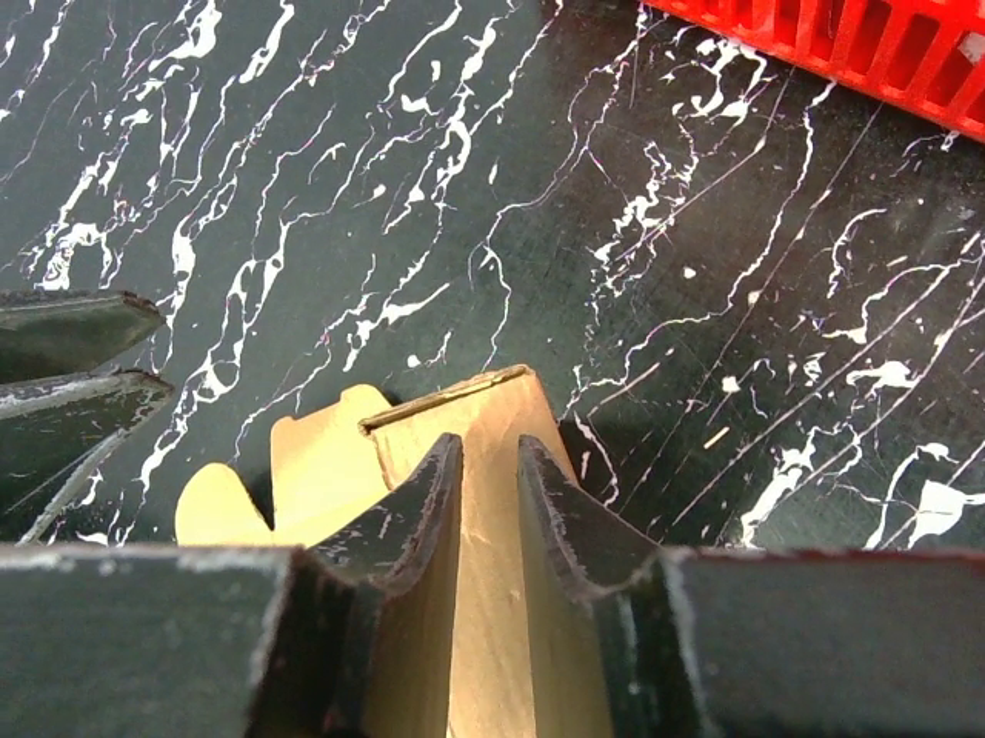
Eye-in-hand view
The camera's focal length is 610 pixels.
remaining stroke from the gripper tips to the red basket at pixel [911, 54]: 5.0 in
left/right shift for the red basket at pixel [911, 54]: right by 5.5 in
